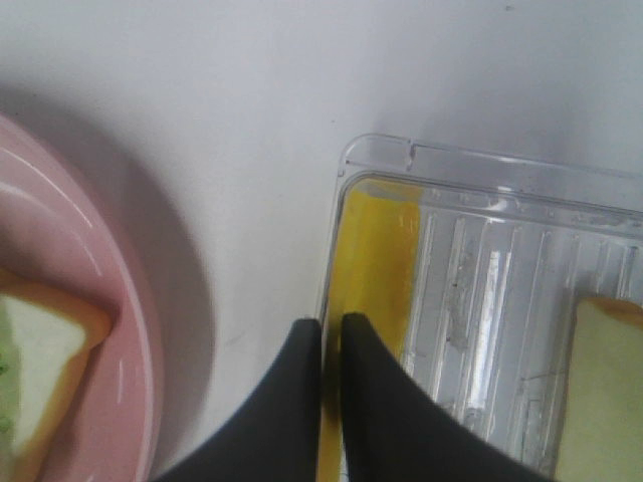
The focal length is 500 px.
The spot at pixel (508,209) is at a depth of 19.5cm.
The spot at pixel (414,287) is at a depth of 19.7cm.
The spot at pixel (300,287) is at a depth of 19.7cm.
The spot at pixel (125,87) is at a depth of 19.3cm.
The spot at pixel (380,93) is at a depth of 19.3cm.
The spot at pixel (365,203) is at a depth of 18.3cm.
